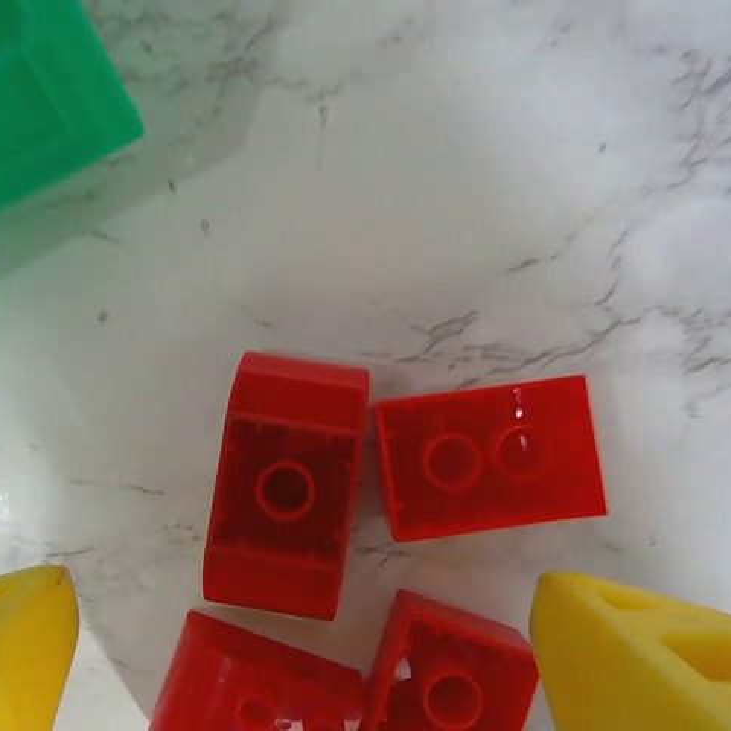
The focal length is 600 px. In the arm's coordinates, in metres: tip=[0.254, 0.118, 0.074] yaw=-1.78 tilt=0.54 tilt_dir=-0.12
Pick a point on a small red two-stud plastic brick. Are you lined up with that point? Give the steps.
Small red two-stud plastic brick: at (500, 456)
Spot straight below the gripper: (316, 550)
Offset right in the picture: about 0.042 m
Offset up in the picture: about 0.021 m
Picture right, in the arm's axes = (cos(yaw), sin(yaw)) = (cos(-1.78), sin(-1.78)) = (-0.208, -0.978)
Picture up, in the arm's axes = (-sin(yaw), cos(yaw)) = (0.978, -0.208)
Move = offset right * picture right + offset up * picture up = 0.042 * (-0.208, -0.978) + 0.021 * (0.978, -0.208) = (0.012, -0.045) m
Target = tip + move = (0.254, 0.118) + (0.012, -0.045) = (0.266, 0.073) m
Length of the move = sqrt(0.012^2 + (-0.045)^2) = 0.047 m
Lined up (within 0.02 m)? 0.047 >= 0.02, so no
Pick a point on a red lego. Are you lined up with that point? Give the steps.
Red lego: at (235, 678)
Spot straight below the gripper: (316, 550)
Offset right in the picture: about -0.018 m
Offset up in the picture: about -0.029 m
Picture right, in the arm's axes = (cos(yaw), sin(yaw)) = (cos(-1.78), sin(-1.78)) = (-0.208, -0.978)
Picture up, in the arm's axes = (-sin(yaw), cos(yaw)) = (0.978, -0.208)
Move = offset right * picture right + offset up * picture up = -0.018 * (-0.208, -0.978) + (-0.029) * (0.978, -0.208) = (-0.025, 0.024) m
Target = tip + move = (0.254, 0.118) + (-0.025, 0.024) = (0.229, 0.142) m
Length of the move = sqrt((-0.025)^2 + 0.024^2) = 0.035 m
Lined up (within 0.02 m)? 0.035 >= 0.02, so no
